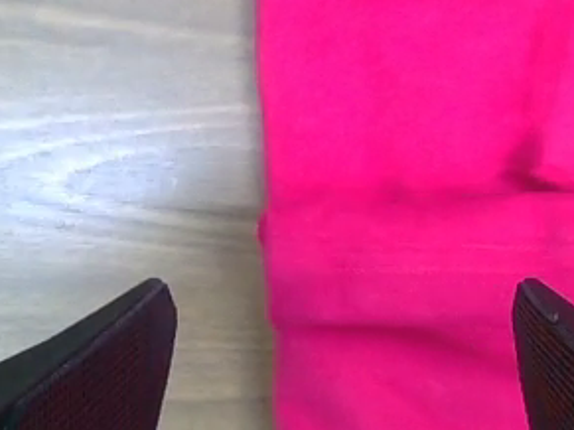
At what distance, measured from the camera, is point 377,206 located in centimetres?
25.2

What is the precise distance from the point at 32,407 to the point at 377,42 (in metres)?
0.191

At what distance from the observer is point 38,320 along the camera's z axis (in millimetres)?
243

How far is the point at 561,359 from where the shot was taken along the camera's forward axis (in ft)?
0.326

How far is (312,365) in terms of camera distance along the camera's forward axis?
9.72 inches

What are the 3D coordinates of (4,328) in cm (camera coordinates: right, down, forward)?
(-8.4, 3.4, 24.2)

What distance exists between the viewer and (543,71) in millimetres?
260

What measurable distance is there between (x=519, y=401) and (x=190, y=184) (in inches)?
5.09

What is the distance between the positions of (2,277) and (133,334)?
0.456 ft

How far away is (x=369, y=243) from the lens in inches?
9.87

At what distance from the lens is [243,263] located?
25.0cm

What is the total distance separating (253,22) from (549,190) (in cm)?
11.5

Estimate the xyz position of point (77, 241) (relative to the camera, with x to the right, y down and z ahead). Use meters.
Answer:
(-0.063, 0.008, 0.244)

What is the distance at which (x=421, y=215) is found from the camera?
0.830 feet

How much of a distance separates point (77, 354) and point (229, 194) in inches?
5.70

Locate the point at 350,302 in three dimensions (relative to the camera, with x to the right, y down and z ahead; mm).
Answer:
(21, 28, 249)

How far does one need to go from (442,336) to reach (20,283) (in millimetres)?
133

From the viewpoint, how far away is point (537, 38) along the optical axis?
0.850 feet
